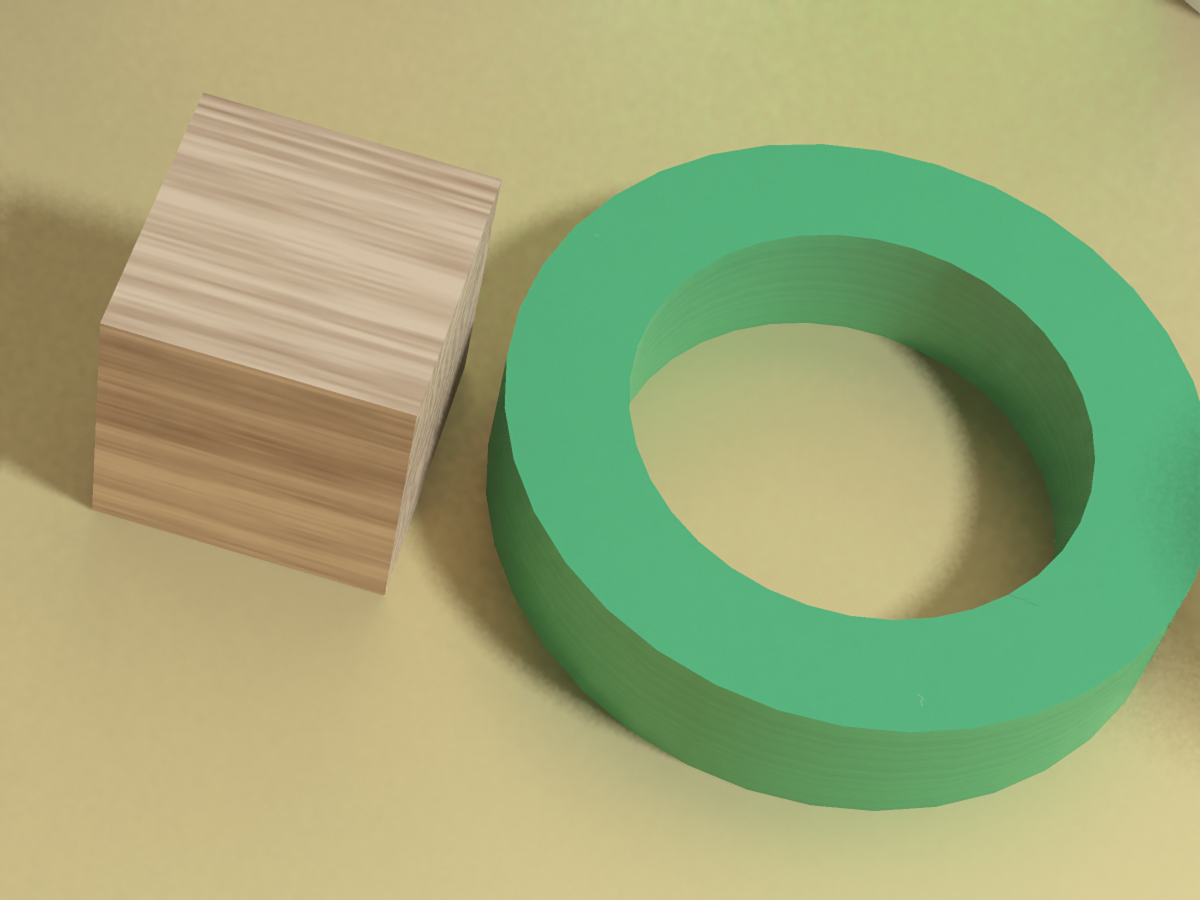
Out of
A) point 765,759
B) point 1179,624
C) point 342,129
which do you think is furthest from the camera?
point 342,129

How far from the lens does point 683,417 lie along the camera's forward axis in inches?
21.08

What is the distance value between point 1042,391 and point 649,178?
0.245 feet

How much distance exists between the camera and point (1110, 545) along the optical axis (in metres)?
0.503

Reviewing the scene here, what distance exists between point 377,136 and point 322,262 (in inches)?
3.34

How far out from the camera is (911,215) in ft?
1.763

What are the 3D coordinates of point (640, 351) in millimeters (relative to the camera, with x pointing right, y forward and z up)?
(7, 520, 16)

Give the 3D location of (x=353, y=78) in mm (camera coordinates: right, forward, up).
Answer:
(-44, 568, 66)

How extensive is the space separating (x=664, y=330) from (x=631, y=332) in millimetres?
17

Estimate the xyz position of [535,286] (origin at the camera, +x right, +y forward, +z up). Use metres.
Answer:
(-0.010, 0.516, 0.026)

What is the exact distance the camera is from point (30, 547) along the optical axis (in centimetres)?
50.1

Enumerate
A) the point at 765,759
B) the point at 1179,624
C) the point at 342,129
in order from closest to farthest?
the point at 765,759 < the point at 1179,624 < the point at 342,129

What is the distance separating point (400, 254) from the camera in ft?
1.588

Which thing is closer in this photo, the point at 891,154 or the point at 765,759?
the point at 765,759

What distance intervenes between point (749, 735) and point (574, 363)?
68 mm

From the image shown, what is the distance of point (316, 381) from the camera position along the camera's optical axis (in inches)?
18.41

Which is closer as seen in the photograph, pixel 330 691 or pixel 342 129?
pixel 330 691

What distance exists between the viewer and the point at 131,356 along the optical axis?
1.550 ft

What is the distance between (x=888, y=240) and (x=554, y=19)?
0.088 meters

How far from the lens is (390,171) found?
19.42 inches

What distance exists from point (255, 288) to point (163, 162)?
82 mm

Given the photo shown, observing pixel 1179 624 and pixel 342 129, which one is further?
pixel 342 129

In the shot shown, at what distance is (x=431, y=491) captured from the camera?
0.519 meters
